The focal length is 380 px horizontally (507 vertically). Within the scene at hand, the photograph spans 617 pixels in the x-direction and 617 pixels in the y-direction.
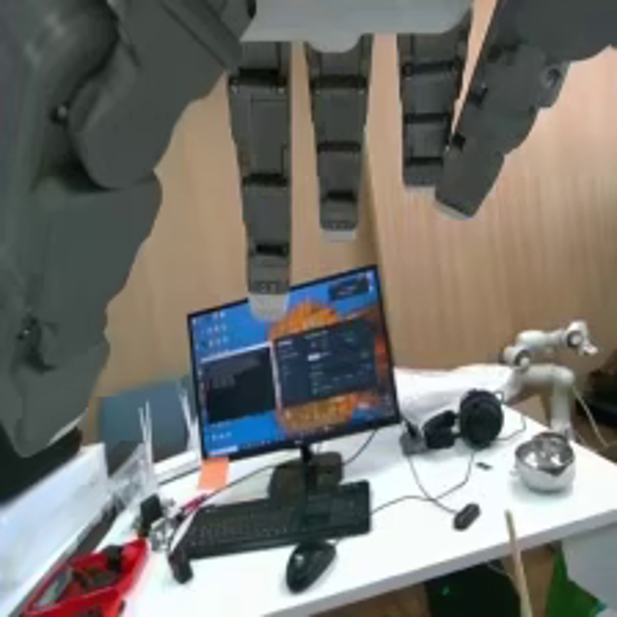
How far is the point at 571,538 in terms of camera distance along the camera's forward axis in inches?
26.85

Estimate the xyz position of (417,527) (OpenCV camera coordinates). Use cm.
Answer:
(20.5, 32.5, 73.5)

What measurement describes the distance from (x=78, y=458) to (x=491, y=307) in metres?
2.42

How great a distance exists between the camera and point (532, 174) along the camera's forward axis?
101.26 inches

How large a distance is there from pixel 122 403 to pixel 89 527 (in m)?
1.40

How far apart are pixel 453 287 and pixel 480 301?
206 mm

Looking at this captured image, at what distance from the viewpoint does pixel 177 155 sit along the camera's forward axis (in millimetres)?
2542

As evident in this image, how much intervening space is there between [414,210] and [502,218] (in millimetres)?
615

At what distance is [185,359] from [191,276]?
42.6cm

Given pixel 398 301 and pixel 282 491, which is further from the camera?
pixel 398 301

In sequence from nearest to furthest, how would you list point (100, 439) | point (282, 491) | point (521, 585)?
point (521, 585), point (282, 491), point (100, 439)

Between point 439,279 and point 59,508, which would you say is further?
point 439,279

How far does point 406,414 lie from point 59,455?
38.95 inches

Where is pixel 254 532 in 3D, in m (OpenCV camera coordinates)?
(-0.126, 0.369, 0.816)

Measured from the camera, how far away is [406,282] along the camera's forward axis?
2.51m

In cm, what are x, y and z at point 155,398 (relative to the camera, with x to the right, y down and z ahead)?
(-99.5, 43.4, 238.3)

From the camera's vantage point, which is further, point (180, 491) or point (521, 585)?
point (180, 491)

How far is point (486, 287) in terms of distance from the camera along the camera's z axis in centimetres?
254.8

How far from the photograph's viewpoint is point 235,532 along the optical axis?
832mm

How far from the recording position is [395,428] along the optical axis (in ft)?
3.89

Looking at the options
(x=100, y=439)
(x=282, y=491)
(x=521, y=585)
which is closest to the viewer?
(x=521, y=585)

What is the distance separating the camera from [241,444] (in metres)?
1.01

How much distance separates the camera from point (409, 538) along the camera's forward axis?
71.0 centimetres
